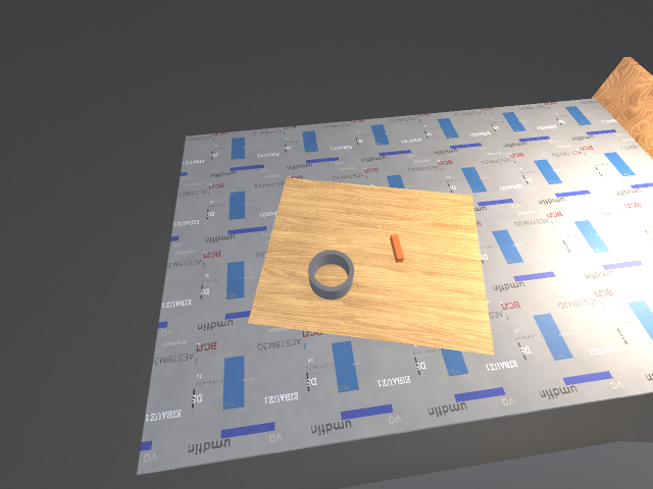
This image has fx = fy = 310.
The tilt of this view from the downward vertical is 31 degrees.
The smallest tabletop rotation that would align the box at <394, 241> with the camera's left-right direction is 84 degrees.
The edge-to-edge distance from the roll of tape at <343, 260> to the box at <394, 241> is 10.6 centimetres.
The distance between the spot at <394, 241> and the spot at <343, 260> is 13.4 centimetres.
